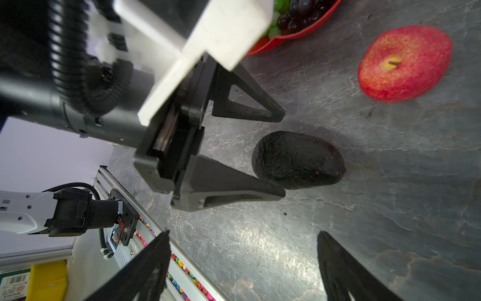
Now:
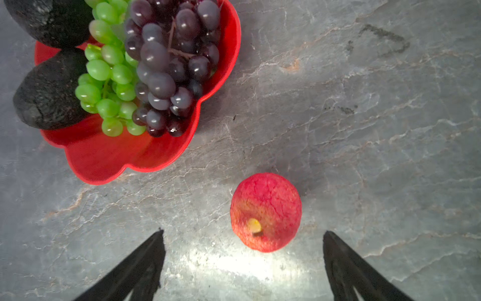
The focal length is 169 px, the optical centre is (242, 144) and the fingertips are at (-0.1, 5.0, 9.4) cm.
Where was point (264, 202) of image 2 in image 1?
[411, 31]
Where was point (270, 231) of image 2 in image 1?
[412, 56]
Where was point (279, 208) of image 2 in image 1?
[430, 34]
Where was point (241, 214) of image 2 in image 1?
[377, 52]
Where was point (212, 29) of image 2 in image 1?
out of view
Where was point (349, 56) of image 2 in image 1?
out of view
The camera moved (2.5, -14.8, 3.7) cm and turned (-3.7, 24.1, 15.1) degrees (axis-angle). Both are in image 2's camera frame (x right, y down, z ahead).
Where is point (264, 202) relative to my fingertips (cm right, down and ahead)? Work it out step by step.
Same point in image 1: (411, 31)
Lens distortion: small
With the camera's turn undone = (411, 31) rotated by (3.7, -24.1, -15.1) degrees = (284, 18)
Shift in y = 18 - 202 = -184 px
Pixels from centre = 18 - 144 = -126 px
Depth = (focal length · move down - pixels from centre · move ahead) / shift = (169 · (-14.8) - (-126) · 3.7) / (-184) = (-2501.2 - (-466.2)) / (-184) = -2035 / (-184) = 11.1 cm
Right of the camera ≈ 1.4 cm
Down from the camera ≈ 3.5 cm
From the fingertips = (right, down, depth) - fingertips = (1.4, 3.5, 11.1) - (-0.1, 5.0, 9.4) = (1.5, -1.5, 1.7) cm
Would the fingertips close on that exact spot? no
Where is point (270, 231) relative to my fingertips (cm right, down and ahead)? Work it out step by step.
Same point in image 1: (412, 56)
Lens distortion: small
With the camera's turn undone = (412, 56) rotated by (3.7, -24.1, -15.1) degrees = (289, 39)
Shift in y = 39 - 231 = -192 px
Pixels from centre = 39 - 144 = -105 px
Depth = (focal length · move down - pixels from centre · move ahead) / shift = (169 · (-14.8) - (-105) · 3.7) / (-192) = (-2501.2 - (-388.5)) / (-192) = -2112.7 / (-192) = 11.0 cm
Right of the camera ≈ 1.8 cm
Down from the camera ≈ 5.3 cm
From the fingertips = (right, down, depth) - fingertips = (1.8, 5.3, 11.0) - (-0.1, 5.0, 9.4) = (1.9, 0.3, 1.6) cm
Would the fingertips close on that exact spot? maybe
